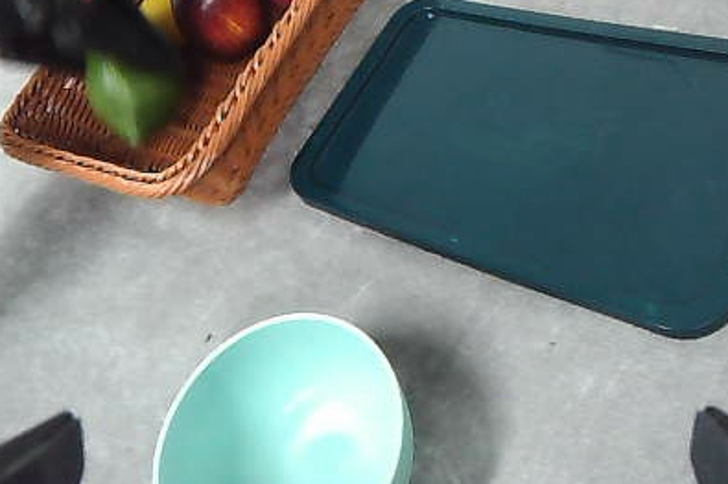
(1) In the image seen by the wrist camera, must the arm shift upward or downward to aim at the teal bowl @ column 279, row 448? Tell me briefly.
Solution: Down from the camera's view.
(2) What side-to-side motion aligns the claw with the teal bowl? Tell me briefly.
Solution: It comes to 5.3 cm to the left.
(3) Could you tell me how far to the left or right the dark teal tray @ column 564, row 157 is from the fingers? Tell me briefly.
Solution: 9.3 cm to the right, more or less.
(4) How far is the fingertip position from the basket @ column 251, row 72? Tell me briefly.
Solution: It measures 38.7 cm.
